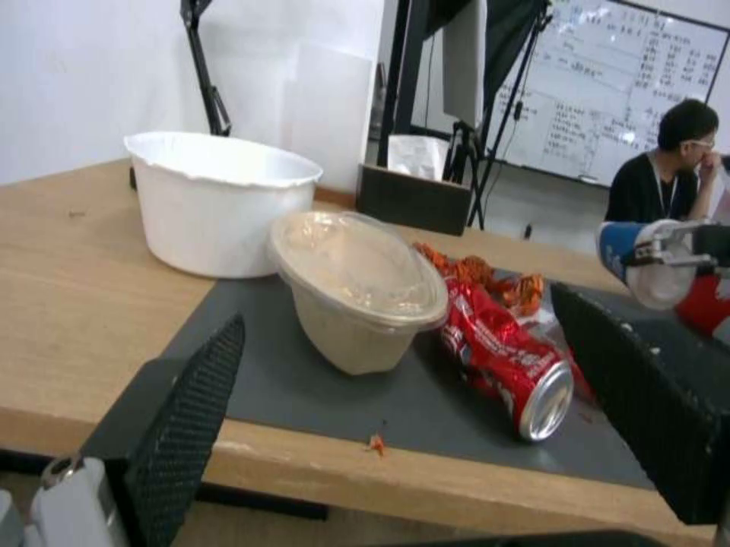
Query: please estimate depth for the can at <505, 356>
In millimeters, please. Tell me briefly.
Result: Relative to the camera, the can at <505, 356> sits at a depth of 297 millimeters.
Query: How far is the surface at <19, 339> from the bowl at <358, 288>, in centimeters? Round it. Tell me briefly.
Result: distance from the surface at <19, 339> to the bowl at <358, 288> is roughly 26 centimeters
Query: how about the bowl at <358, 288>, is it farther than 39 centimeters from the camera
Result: no
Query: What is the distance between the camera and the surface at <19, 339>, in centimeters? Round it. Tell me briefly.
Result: Relative to the camera, the surface at <19, 339> sits at a depth of 28 centimeters.
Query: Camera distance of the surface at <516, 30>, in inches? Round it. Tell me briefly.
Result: The surface at <516, 30> lies at roughly 52 inches from the camera.
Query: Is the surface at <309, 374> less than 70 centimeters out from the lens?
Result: yes
